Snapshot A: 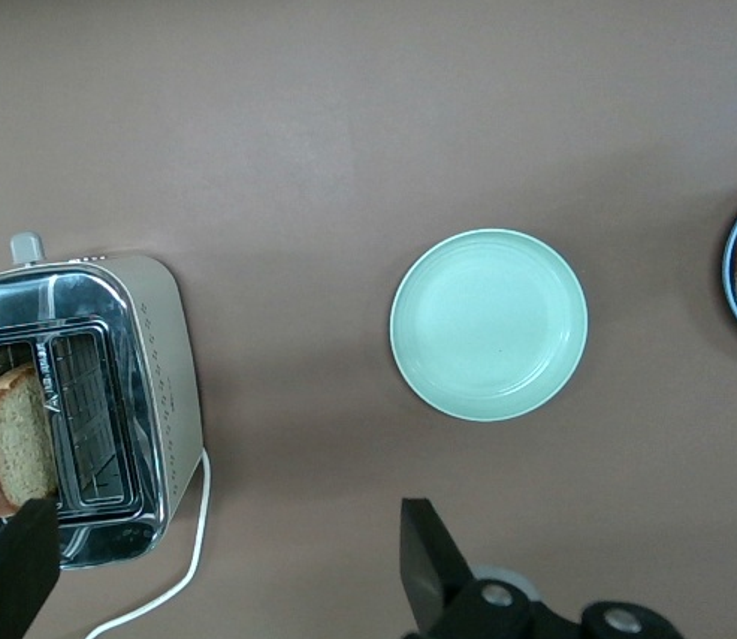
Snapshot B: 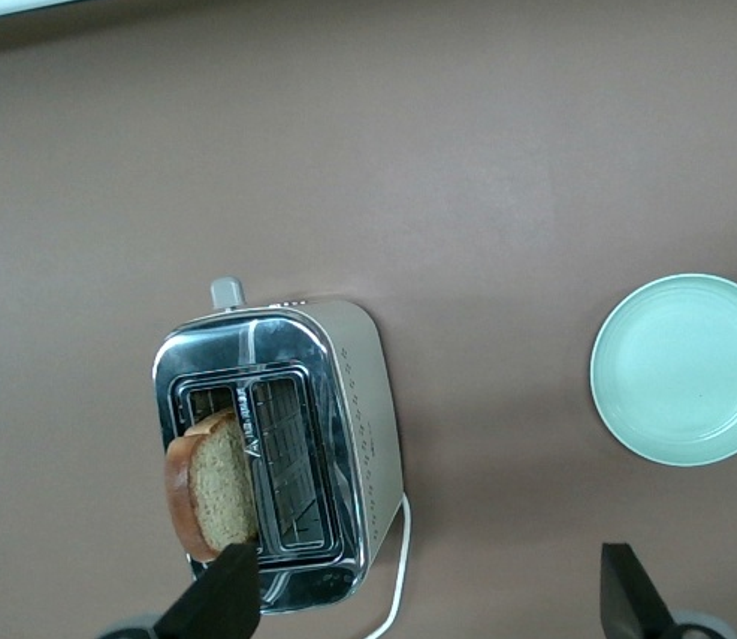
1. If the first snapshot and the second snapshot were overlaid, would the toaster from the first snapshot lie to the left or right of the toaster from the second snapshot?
left
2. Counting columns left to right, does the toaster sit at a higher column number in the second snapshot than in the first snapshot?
yes
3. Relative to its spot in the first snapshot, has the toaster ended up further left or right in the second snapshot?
right
